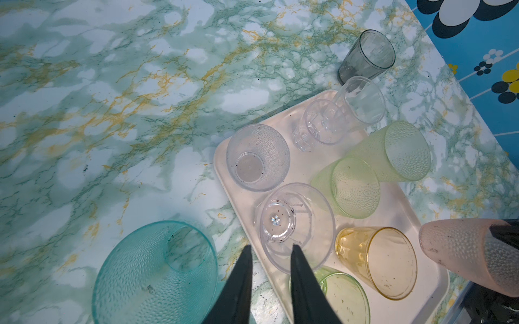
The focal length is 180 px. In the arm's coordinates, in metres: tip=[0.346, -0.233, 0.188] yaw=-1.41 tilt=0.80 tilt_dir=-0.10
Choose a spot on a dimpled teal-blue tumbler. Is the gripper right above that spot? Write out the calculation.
Dimpled teal-blue tumbler: at (155, 281)
Where the gripper would land: (236, 227)
Offset right in the picture ≈ -0.085 m
Offset up in the picture ≈ -0.046 m
Picture right, in the arm's axes = (cos(yaw), sin(yaw)) = (cos(-1.41), sin(-1.41)) = (0.160, -0.987)
Picture up, in the arm's axes = (-sin(yaw), cos(yaw)) = (0.987, 0.160)
Move = offset right * picture right + offset up * picture up = -0.085 * (0.160, -0.987) + (-0.046) * (0.987, 0.160) = (-0.059, 0.077) m
Target = tip + move = (0.346, -0.233) + (-0.059, 0.077) = (0.287, -0.156) m
Length of the move = sqrt((-0.059)^2 + 0.077^2) = 0.097 m
Lined up (within 0.02 m)? 0.097 >= 0.02, so no
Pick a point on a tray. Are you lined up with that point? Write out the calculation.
Tray: at (413, 309)
Where the gripper would land: (236, 227)
Offset right in the picture ≈ 0.286 m
Offset up in the picture ≈ -0.123 m
Picture right, in the arm's axes = (cos(yaw), sin(yaw)) = (cos(-1.41), sin(-1.41)) = (0.160, -0.987)
Picture up, in the arm's axes = (-sin(yaw), cos(yaw)) = (0.987, 0.160)
Move = offset right * picture right + offset up * picture up = 0.286 * (0.160, -0.987) + (-0.123) * (0.987, 0.160) = (-0.076, -0.302) m
Target = tip + move = (0.346, -0.233) + (-0.076, -0.302) = (0.270, -0.535) m
Length of the move = sqrt((-0.076)^2 + (-0.302)^2) = 0.311 m
Lined up (within 0.02 m)? 0.311 >= 0.02, so no
